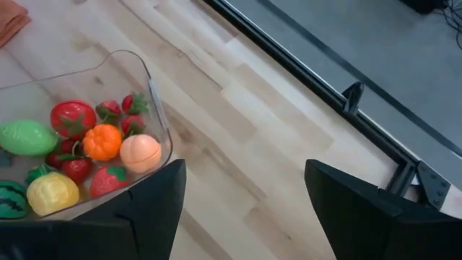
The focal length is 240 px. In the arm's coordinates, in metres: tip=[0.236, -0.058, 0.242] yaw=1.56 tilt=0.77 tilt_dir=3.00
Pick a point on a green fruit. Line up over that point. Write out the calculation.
Green fruit: at (27, 139)
Where the gripper would land: (216, 210)
Gap right in the picture ≈ -0.249 m
Gap up in the picture ≈ 0.079 m
Picture right, in the arm's axes = (cos(yaw), sin(yaw)) = (cos(1.56), sin(1.56)) = (0.011, 1.000)
Picture up, in the arm's axes = (-sin(yaw), cos(yaw)) = (-1.000, 0.011)
Move = gap right × picture right + gap up × picture up = -0.249 × (0.011, 1.000) + 0.079 × (-1.000, 0.011) = (-0.082, -0.248) m
Target = tip + move = (0.236, -0.058) + (-0.082, -0.248) = (0.154, -0.306) m
Length of the move = √((-0.082)² + (-0.248)²) = 0.261 m
Lined up before moving (within 0.02 m)? 0.261 ≥ 0.02, so no
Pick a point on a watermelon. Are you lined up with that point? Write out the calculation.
Watermelon: at (13, 201)
Where the gripper would land: (216, 210)
Gap right in the picture ≈ -0.237 m
Gap up in the picture ≈ 0.003 m
Picture right, in the arm's axes = (cos(yaw), sin(yaw)) = (cos(1.56), sin(1.56)) = (0.011, 1.000)
Picture up, in the arm's axes = (-sin(yaw), cos(yaw)) = (-1.000, 0.011)
Move = gap right × picture right + gap up × picture up = -0.237 × (0.011, 1.000) + 0.003 × (-1.000, 0.011) = (-0.006, -0.237) m
Target = tip + move = (0.236, -0.058) + (-0.006, -0.237) = (0.230, -0.295) m
Length of the move = √((-0.006)² + (-0.237)²) = 0.237 m
Lined up (within 0.02 m)? 0.237 ≥ 0.02, so no
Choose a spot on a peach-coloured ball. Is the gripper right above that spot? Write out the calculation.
Peach-coloured ball: at (140, 152)
Where the gripper would land: (216, 210)
Gap right in the picture ≈ -0.106 m
Gap up in the picture ≈ 0.069 m
Picture right, in the arm's axes = (cos(yaw), sin(yaw)) = (cos(1.56), sin(1.56)) = (0.011, 1.000)
Picture up, in the arm's axes = (-sin(yaw), cos(yaw)) = (-1.000, 0.011)
Move = gap right × picture right + gap up × picture up = -0.106 × (0.011, 1.000) + 0.069 × (-1.000, 0.011) = (-0.070, -0.105) m
Target = tip + move = (0.236, -0.058) + (-0.070, -0.105) = (0.166, -0.163) m
Length of the move = √((-0.070)² + (-0.105)²) = 0.126 m
Lined up (within 0.02 m)? 0.126 ≥ 0.02, so no
